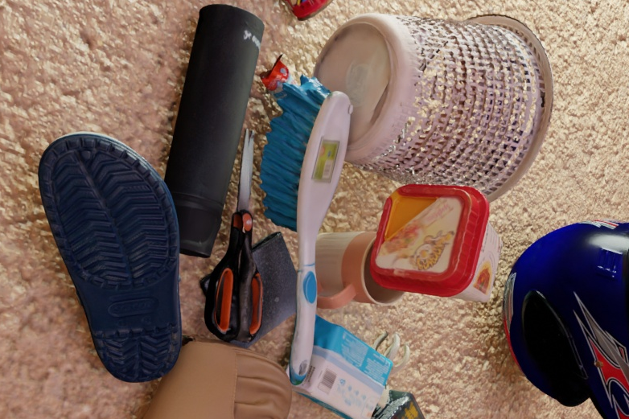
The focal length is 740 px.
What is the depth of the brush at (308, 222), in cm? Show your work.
Edges: (339, 91), (290, 380)
Real span parallel to the image plane ≈ 31.2 cm
Span in pixels = √((339 - 290)² + (380 - 91)²) = 293 px
Depth = focal length · real span / span in pixels = 740 · 31.2 / 293 = 78.8 cm
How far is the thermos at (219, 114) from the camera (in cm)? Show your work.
Edges: (237, 7), (182, 254)
Real span parallel to the image plane ≈ 25.7 cm
Span in pixels = √((237 - 182)² + (254 - 7)²) = 253 px
Depth = focal length · real span / span in pixels = 740 · 25.7 / 253 = 75.2 cm
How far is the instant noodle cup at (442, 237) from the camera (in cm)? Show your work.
Edges: (373, 243), (500, 243)
Real span parallel to the image plane ≈ 13.6 cm
Span in pixels = 500 - 373 = 127 px
Depth = focal length · real span / span in pixels = 740 · 13.6 / 127 = 79.2 cm
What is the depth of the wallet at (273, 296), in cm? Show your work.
Edges: (205, 309), (289, 252)
Real span parallel to the image plane ≈ 11.3 cm
Span in pixels = √((289 - 205)² + (309 - 252)²) = 102 px
Depth = focal length · real span / span in pixels = 740 · 11.3 / 102 = 82.0 cm
